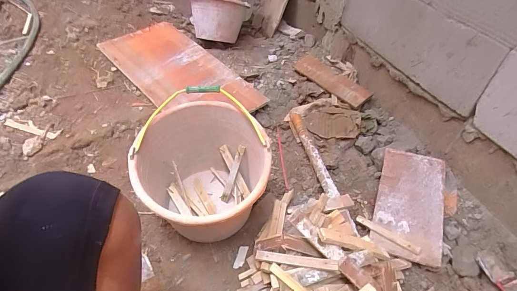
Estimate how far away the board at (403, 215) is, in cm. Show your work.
Edge pixels: (408, 152), (408, 260)
Physical span ≈ 28.5 cm
Apparent span = 260 - 152 = 108 px
Focal length ≈ 320 px
Distance from the camera = focal length × physical span / apparent span = 320 × 28.5 / 108 = 84.4 cm
